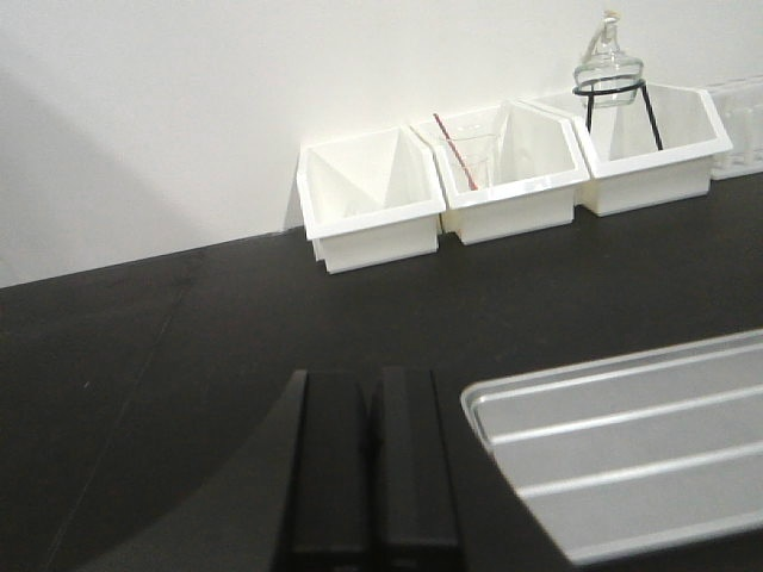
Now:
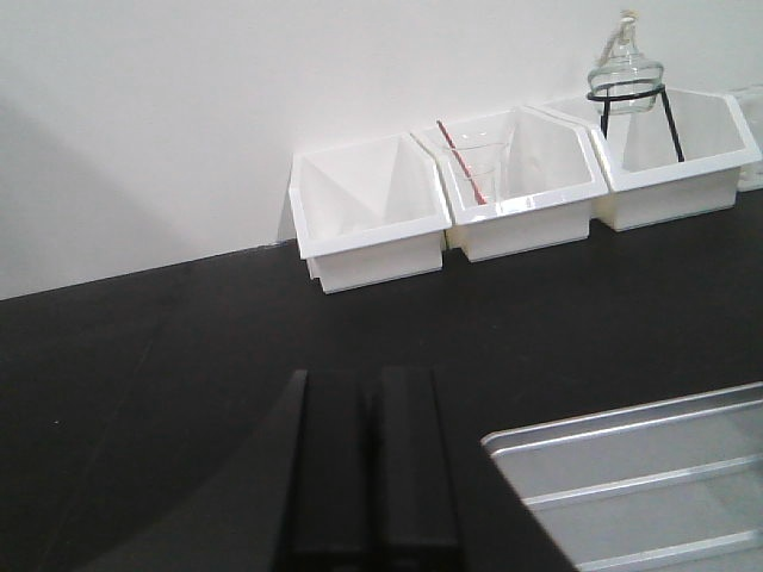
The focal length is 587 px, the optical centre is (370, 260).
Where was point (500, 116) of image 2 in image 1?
[493, 109]
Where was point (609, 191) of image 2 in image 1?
[591, 177]
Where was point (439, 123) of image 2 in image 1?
[435, 116]
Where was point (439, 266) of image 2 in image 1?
[434, 248]
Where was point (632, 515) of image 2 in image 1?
[592, 446]
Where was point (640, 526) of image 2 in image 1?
[598, 454]
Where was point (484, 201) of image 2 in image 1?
[477, 188]
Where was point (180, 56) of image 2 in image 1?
[194, 54]
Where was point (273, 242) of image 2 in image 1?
[281, 229]
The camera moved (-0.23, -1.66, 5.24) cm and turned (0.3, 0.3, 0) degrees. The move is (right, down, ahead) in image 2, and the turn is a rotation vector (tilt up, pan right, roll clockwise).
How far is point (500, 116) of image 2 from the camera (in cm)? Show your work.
Match in image 1: (493, 109)
Lens distortion: small
Corrected for the turn = (493, 109) rotated by (-0.3, -0.3, 0) degrees = (490, 112)
Parallax in x = 490 − 500 = -10 px
Pixels from centre = 490 − 370 = 120 px
Depth = (focal length × move right − pixels from centre × move ahead) ÷ parallax = (587 × (-0.23) − 120 × 5.24) ÷ (-10) = (-135.01 − 628.8) ÷ (-10) = -763.81 ÷ (-10) = 76.4 cm
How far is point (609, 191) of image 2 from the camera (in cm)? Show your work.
Match in image 1: (591, 177)
Lens distortion: small
Corrected for the turn = (591, 177) rotated by (-0.3, -0.3, 0) degrees = (587, 180)
Parallax in x = 587 − 609 = -22 px
Pixels from centre = 587 − 370 = 217 px
Depth = (focal length × move right − pixels from centre × move ahead) ÷ parallax = (587 × (-0.23) − 217 × 5.24) ÷ (-22) = (-135.01 − 1137.08) ÷ (-22) = -1272.09 ÷ (-22) = 57.8 cm
